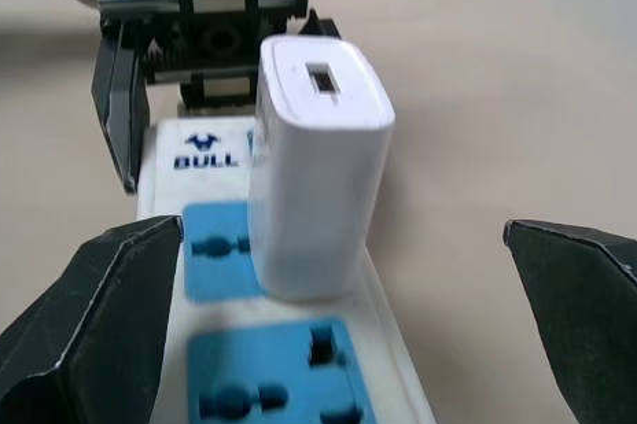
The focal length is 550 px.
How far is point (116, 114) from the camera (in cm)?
17.1
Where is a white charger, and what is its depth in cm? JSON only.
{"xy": [326, 113], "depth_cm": 10.1}
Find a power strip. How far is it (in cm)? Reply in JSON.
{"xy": [234, 387], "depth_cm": 10.4}
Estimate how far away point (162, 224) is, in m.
0.093
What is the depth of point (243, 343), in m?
0.113
